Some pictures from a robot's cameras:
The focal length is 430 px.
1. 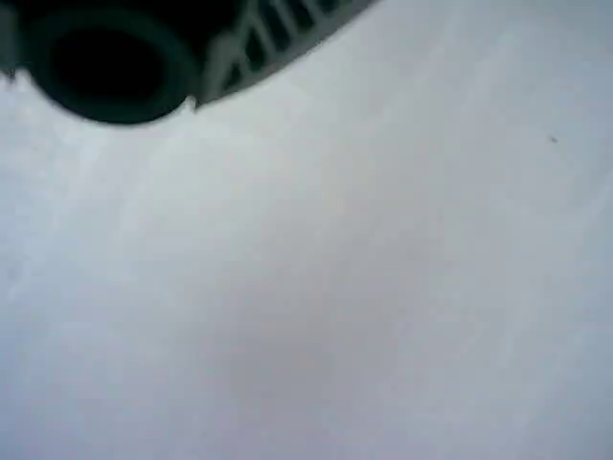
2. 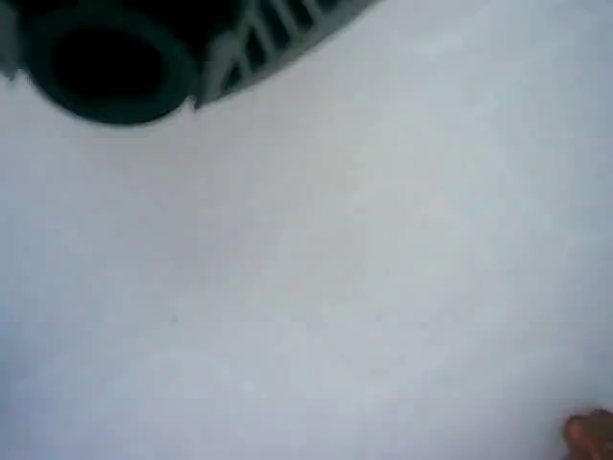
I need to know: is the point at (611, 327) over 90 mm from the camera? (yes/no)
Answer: yes
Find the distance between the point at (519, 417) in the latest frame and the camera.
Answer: approximately 185 mm
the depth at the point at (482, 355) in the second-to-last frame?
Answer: approximately 280 mm
